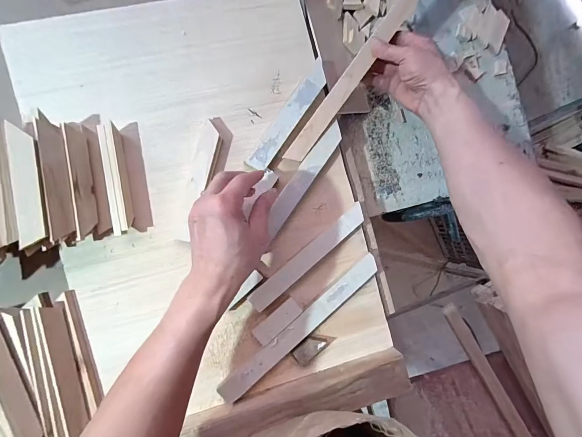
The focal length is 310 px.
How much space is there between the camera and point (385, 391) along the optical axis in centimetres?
43.8

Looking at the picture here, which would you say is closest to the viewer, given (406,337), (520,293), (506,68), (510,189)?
(520,293)

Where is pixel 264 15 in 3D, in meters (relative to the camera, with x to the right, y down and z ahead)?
(-0.043, -0.326, 0.494)

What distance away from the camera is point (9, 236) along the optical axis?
0.362m

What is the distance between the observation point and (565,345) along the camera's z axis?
226mm

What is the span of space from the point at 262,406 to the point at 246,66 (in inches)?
19.81

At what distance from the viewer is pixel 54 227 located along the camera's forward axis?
0.374 meters

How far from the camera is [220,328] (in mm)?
440

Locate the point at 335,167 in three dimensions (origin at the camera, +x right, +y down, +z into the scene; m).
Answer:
(0.070, -0.080, 0.482)

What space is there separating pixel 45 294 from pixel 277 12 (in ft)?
1.783

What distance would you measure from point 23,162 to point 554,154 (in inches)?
67.08

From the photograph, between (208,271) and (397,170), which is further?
(397,170)

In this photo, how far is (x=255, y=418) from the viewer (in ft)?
1.380

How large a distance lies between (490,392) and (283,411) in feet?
1.623

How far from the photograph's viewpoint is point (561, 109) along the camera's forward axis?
1.347 m

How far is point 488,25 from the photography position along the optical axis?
0.595 metres

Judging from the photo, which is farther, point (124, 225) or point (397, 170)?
point (397, 170)

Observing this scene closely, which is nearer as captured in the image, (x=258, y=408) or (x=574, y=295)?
(x=574, y=295)

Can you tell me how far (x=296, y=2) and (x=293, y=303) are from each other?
0.476 metres

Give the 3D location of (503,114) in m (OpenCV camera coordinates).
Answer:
(0.413, -0.203, 0.598)

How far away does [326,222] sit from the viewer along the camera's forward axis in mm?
470

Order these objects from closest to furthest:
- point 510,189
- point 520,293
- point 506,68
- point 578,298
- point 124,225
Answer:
point 578,298 < point 520,293 < point 510,189 < point 124,225 < point 506,68

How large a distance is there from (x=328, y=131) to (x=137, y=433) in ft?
1.386
